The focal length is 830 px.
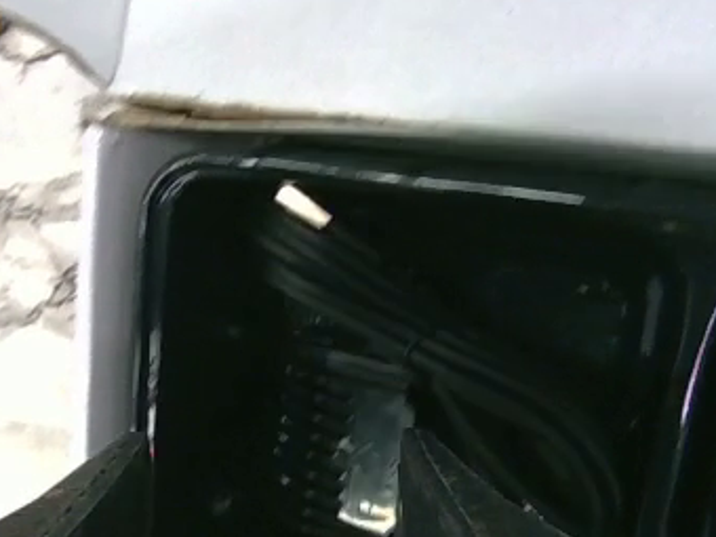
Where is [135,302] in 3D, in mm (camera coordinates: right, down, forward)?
(-47, 7, 172)

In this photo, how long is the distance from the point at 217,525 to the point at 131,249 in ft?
0.23

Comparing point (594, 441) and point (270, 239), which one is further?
point (270, 239)

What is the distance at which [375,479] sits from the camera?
0.19 metres

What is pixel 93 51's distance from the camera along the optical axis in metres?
0.16

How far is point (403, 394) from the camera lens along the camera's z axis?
18.2 centimetres

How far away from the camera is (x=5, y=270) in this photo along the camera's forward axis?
26.8 centimetres

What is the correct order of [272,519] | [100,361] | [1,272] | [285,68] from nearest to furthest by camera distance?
[285,68], [100,361], [272,519], [1,272]

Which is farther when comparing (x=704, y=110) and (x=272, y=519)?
(x=272, y=519)

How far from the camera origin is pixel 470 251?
17.2 cm

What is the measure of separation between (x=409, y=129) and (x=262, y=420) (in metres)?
0.09

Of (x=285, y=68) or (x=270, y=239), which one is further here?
(x=270, y=239)

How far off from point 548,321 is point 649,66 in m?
0.06

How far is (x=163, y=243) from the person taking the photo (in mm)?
170

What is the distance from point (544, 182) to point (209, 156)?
0.212 ft

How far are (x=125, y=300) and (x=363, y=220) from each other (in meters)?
0.05

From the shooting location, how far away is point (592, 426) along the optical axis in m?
0.15

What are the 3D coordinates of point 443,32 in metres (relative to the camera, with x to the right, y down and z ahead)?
(0.013, -0.038, 0.137)

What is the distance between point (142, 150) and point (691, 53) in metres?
0.10

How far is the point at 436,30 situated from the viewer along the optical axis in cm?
13.8

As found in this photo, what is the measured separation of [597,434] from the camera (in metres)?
0.15

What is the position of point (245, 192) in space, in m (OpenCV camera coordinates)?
(-0.023, -0.015, 0.171)

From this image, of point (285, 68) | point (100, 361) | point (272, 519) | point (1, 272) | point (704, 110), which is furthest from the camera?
point (1, 272)
